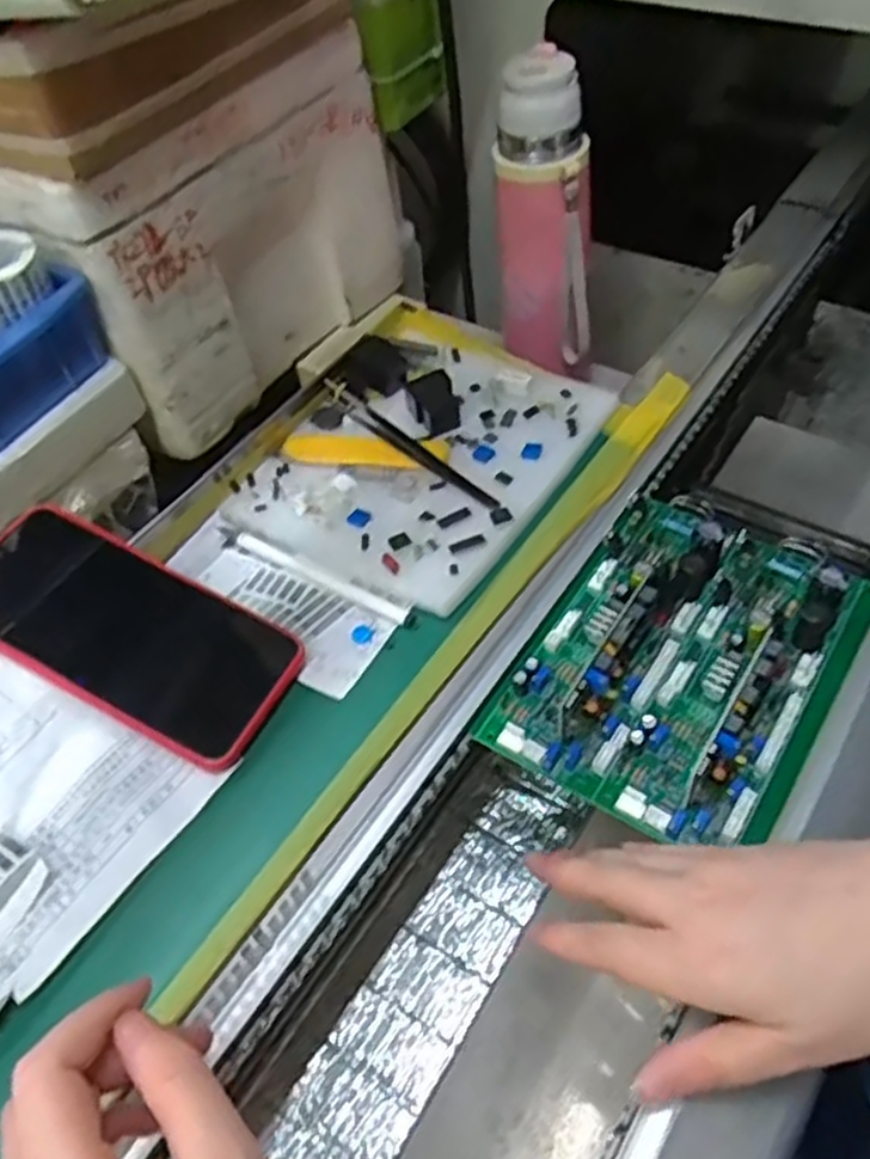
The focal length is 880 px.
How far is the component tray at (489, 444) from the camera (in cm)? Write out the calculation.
Endpoints: (222, 514), (615, 399)
True size ≈ 23.5 cm
Size in the image = √((615 - 222)² + (514 - 399)²) = 409 px
Depth = focal length × true size / size in the image = 880 × 23.5 / 409 = 50.6 cm
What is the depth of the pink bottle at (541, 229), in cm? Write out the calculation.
Endpoints: (541, 41), (541, 367)
True size ≈ 22.7 cm
Size in the image = 367 - 41 = 326 px
Depth = focal length × true size / size in the image = 880 × 22.7 / 326 = 61.3 cm
